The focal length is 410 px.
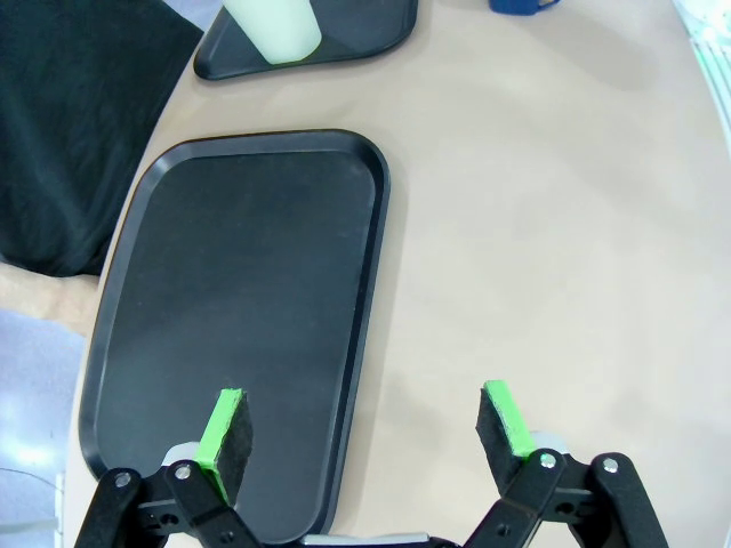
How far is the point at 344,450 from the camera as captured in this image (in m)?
0.258

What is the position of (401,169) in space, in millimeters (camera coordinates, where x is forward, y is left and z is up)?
(322, -29, 90)

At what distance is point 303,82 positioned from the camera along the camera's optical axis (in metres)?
0.379

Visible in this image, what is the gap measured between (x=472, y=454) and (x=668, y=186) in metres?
0.258

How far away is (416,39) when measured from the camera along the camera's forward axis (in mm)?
363

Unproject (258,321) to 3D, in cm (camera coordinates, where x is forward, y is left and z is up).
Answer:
(31.1, 8.2, -3.1)

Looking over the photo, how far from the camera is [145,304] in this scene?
34.5cm

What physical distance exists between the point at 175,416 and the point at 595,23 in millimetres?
549

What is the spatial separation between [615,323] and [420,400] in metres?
0.146

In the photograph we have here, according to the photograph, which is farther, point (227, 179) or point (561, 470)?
point (227, 179)

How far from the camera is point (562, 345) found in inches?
10.03

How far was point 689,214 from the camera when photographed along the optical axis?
0.826 feet

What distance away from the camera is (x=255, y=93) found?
0.392m

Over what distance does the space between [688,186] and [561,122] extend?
0.122 meters

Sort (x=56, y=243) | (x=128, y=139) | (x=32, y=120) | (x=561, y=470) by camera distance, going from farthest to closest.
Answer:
1. (x=128, y=139)
2. (x=56, y=243)
3. (x=32, y=120)
4. (x=561, y=470)

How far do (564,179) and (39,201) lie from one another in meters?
0.510

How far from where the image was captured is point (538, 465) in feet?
0.290

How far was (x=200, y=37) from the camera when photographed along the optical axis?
1.576ft

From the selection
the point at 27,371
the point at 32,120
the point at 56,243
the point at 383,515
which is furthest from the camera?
the point at 27,371

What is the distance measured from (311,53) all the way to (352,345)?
304 millimetres

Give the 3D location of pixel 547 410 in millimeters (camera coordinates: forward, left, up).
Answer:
(245, -120, -85)

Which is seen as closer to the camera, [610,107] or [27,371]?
[610,107]

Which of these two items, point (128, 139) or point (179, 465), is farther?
point (128, 139)
